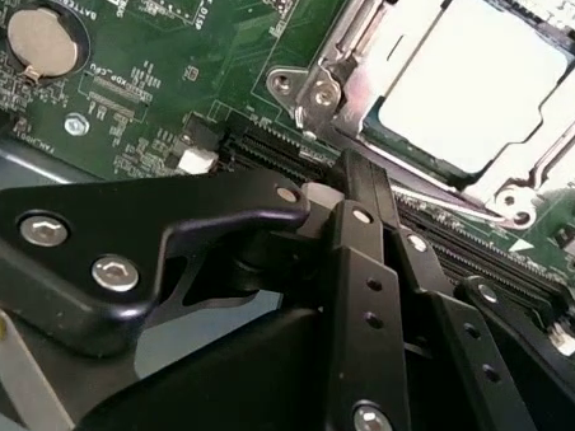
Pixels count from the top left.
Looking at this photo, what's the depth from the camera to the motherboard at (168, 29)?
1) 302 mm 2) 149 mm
2)
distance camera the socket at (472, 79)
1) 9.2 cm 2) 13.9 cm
2)
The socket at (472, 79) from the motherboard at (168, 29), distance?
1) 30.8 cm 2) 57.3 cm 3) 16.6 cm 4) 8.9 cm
4)
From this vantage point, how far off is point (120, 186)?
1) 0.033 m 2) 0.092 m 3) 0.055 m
2)
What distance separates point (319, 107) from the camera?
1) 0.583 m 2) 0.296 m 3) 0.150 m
3)
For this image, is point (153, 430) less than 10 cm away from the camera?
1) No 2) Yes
2)
